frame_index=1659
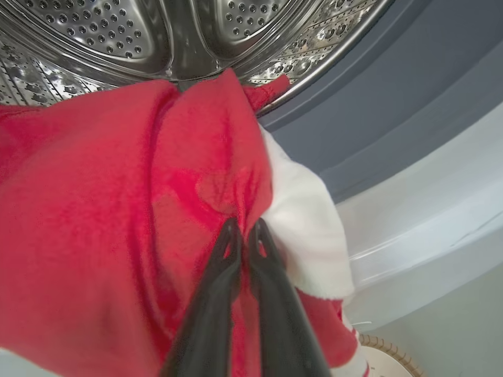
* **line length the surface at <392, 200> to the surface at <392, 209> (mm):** 8
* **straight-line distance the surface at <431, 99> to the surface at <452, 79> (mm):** 8
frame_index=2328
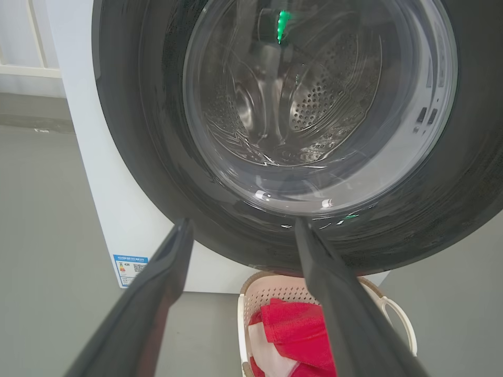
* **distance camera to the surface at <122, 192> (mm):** 415
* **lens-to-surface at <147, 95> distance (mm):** 305
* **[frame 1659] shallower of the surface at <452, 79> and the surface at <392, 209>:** surface at <452, 79>
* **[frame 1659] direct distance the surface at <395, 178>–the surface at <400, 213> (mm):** 33
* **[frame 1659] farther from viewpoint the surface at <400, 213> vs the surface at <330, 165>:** surface at <400, 213>
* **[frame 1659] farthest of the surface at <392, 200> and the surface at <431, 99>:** surface at <392, 200>
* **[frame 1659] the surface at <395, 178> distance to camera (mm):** 122
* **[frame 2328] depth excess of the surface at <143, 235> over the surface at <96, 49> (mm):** 207
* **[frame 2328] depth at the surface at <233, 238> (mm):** 426
